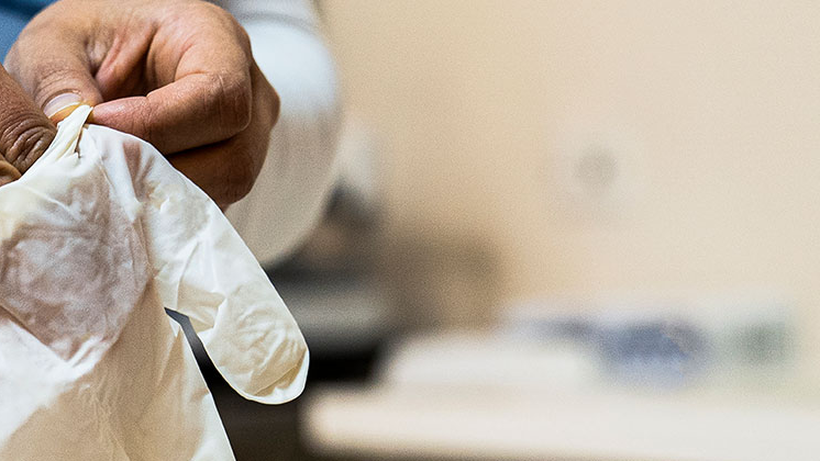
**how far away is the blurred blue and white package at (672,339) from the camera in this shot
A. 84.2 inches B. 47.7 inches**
B. 47.7 inches

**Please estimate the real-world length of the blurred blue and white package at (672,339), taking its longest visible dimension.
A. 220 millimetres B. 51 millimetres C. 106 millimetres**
A. 220 millimetres

